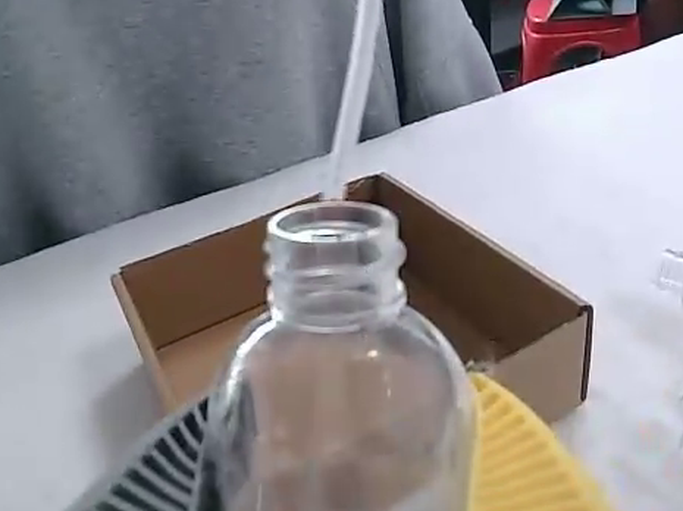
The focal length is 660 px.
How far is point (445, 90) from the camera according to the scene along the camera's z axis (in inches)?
19.82

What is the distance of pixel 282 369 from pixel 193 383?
228 mm

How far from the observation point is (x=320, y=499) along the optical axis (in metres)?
0.095

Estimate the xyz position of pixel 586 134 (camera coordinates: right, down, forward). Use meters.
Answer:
(0.172, -0.085, 0.474)

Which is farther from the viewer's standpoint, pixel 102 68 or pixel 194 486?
pixel 102 68

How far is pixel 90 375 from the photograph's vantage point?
0.337m

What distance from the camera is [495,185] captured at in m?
0.432

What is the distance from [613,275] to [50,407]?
0.946 feet

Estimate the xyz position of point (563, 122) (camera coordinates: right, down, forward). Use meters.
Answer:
(0.162, -0.097, 0.495)

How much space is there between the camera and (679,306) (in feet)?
1.034

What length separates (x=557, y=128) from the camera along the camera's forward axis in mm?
489

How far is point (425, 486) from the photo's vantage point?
0.316ft

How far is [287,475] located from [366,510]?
12 millimetres

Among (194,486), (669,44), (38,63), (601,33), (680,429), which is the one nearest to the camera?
(194,486)

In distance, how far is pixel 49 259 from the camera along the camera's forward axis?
1.443 feet

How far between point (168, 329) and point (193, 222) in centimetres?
13.0

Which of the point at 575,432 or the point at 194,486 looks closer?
the point at 194,486

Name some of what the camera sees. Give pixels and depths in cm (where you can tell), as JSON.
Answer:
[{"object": "box", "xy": [545, 369], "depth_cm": 25.1}, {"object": "clear bottle", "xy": [338, 357]}]
